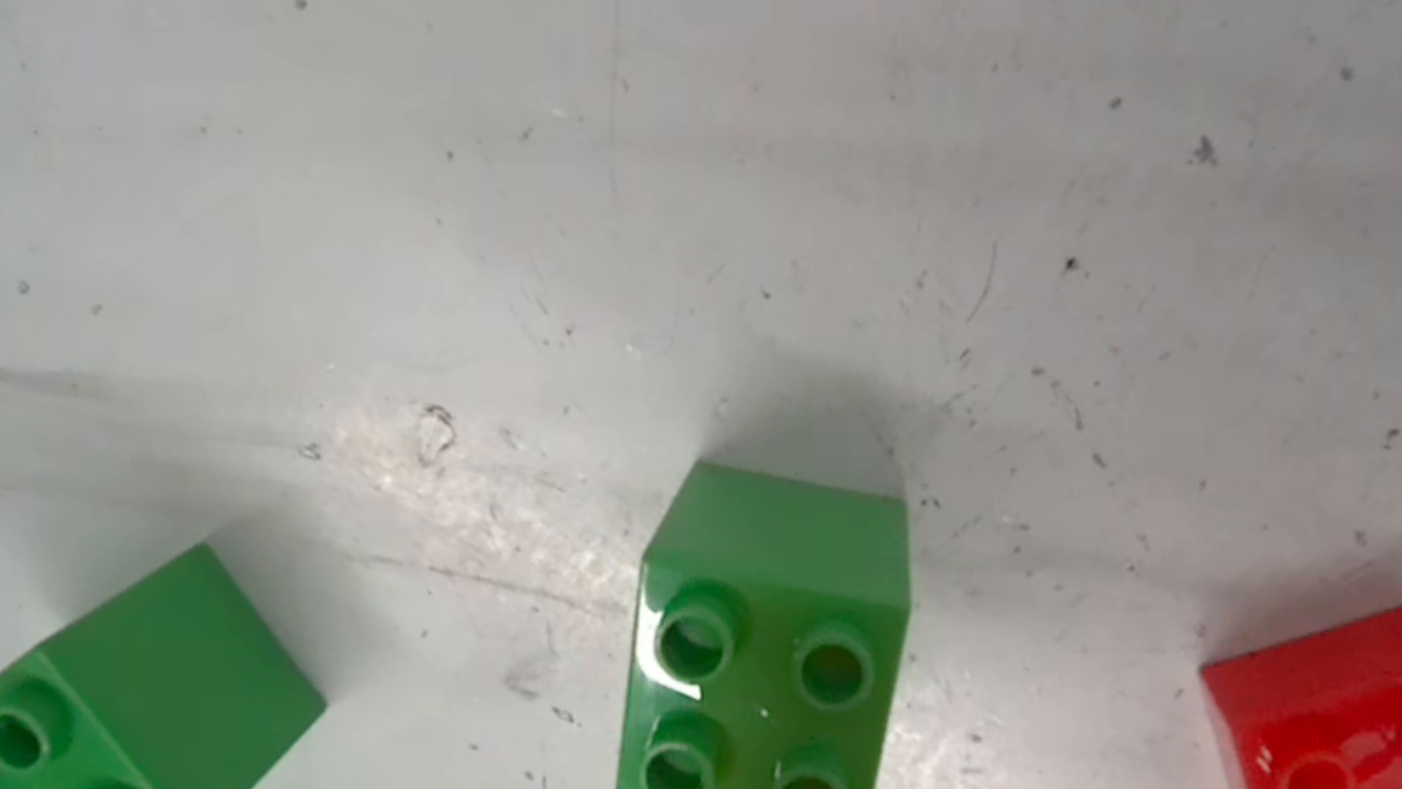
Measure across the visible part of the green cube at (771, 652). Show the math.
True span ≈ 3.0 cm
Endpoints: (638, 629), (895, 674)
Span in pixels = √((895 − 638)² + (674 − 629)²) = 261 px
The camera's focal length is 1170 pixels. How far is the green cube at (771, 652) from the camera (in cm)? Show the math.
Depth = focal length × true span ÷ span in pixels = 1170 × 3.0 ÷ 261 = 13.4 cm
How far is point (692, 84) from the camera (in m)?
0.154
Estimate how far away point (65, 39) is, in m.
0.161
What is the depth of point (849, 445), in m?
0.168
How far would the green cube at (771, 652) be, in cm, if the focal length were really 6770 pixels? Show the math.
Depth = focal length × true span ÷ span in pixels = 6770 × 3.0 ÷ 261 = 77.8 cm
